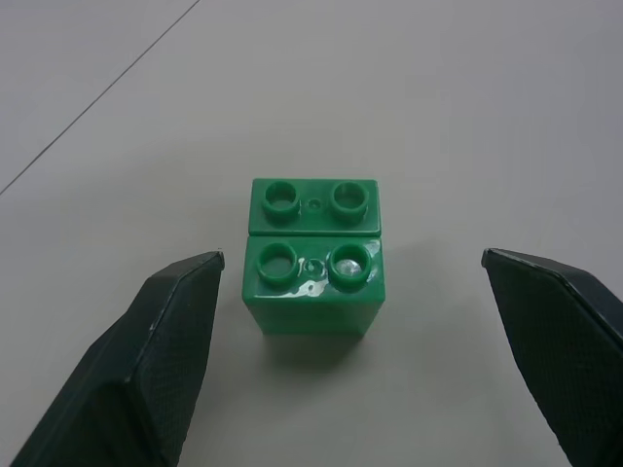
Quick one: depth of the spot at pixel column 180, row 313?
70 millimetres

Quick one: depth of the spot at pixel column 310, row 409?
106 millimetres

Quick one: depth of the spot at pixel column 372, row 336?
112 millimetres

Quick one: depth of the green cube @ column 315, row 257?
95 millimetres

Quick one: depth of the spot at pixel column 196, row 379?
77 millimetres

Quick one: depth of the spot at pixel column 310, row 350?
112 millimetres

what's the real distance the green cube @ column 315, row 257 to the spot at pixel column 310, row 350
33 millimetres

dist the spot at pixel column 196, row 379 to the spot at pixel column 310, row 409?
42 millimetres

